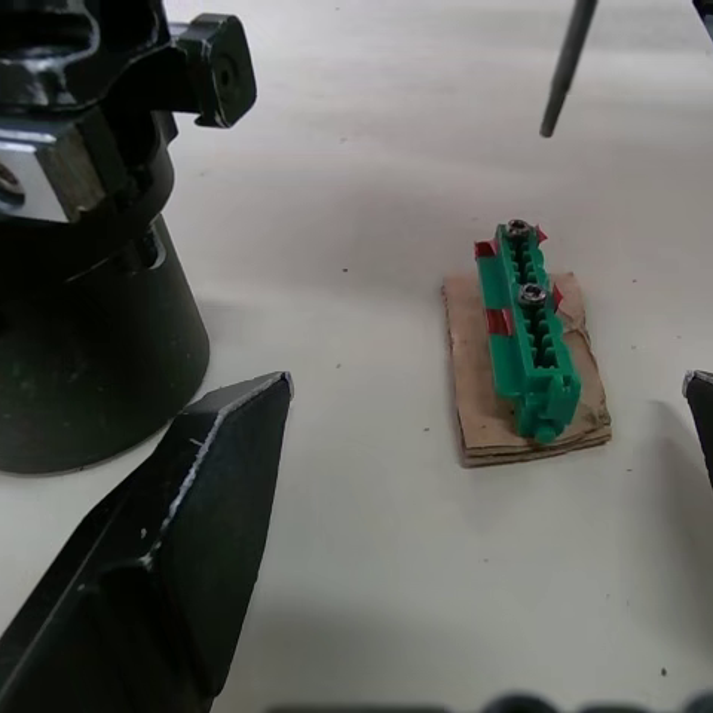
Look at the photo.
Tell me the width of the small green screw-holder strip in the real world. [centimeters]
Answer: 1.4 cm
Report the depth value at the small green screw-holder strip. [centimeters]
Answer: 9.5 cm
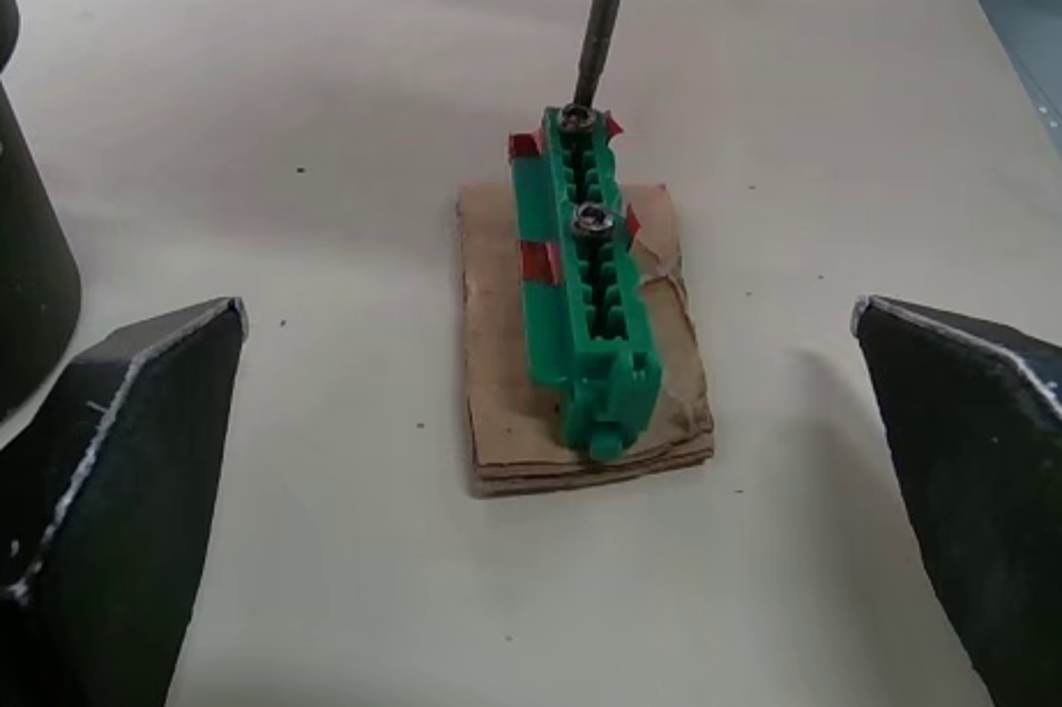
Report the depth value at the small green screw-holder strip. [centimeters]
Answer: 9.4 cm
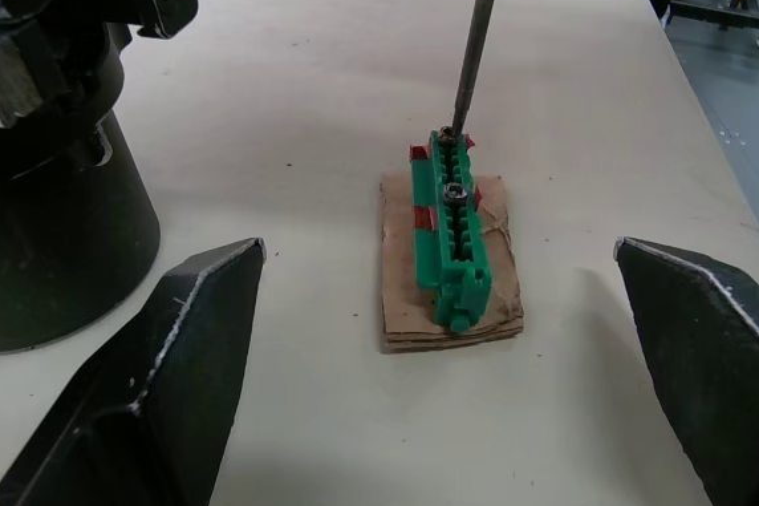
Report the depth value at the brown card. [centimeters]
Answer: 9.7 cm
